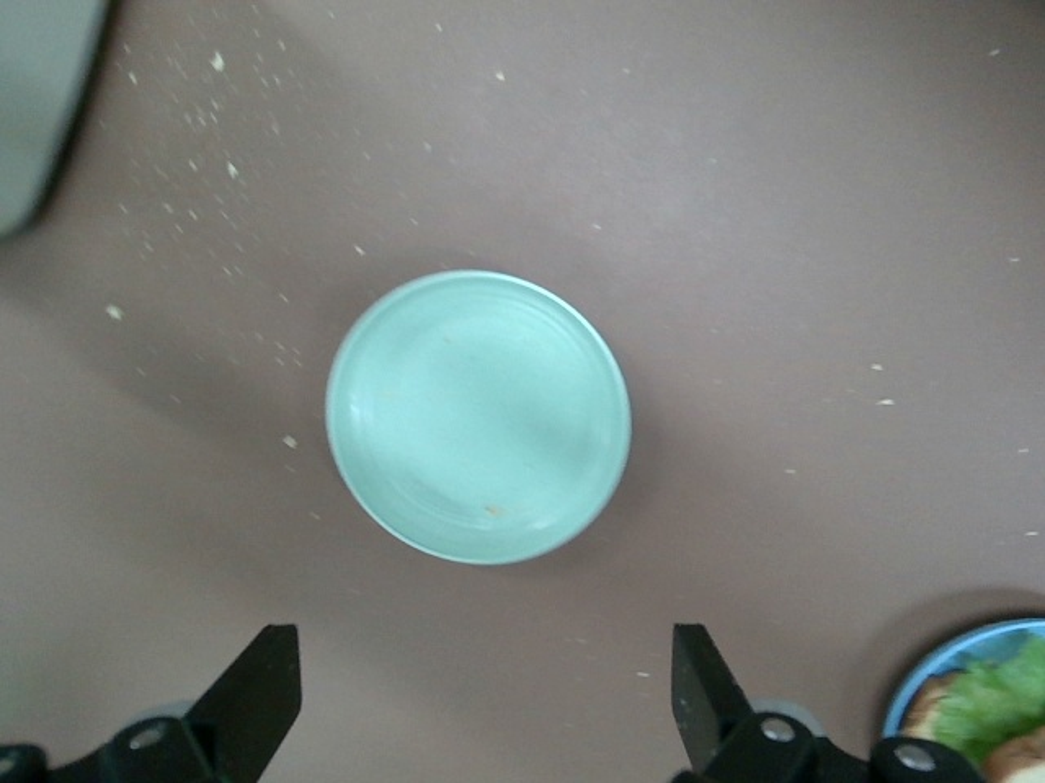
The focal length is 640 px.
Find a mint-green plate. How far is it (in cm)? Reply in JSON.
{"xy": [480, 416], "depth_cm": 43.8}
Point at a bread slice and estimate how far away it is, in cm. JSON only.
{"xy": [920, 718], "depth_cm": 44.1}
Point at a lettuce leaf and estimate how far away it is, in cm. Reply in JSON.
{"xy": [991, 705], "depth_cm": 42.7}
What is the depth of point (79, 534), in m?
0.491
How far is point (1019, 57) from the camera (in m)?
0.367
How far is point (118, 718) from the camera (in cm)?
53.1
